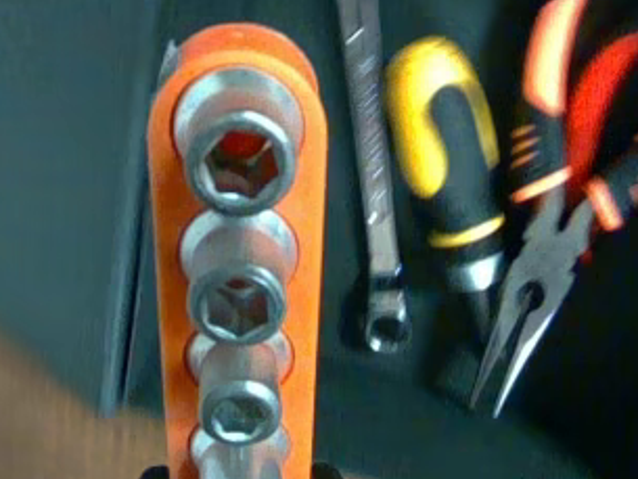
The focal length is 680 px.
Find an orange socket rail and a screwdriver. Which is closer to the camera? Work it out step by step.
Orange socket rail: pixel (229, 47), depth ≈ 6.7 cm
Screwdriver: pixel (446, 147), depth ≈ 21.9 cm
Compare the depths: 6.7 < 21.9
Closer: orange socket rail
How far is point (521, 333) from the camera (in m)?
0.233
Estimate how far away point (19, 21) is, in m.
0.204
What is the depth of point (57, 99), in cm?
20.0
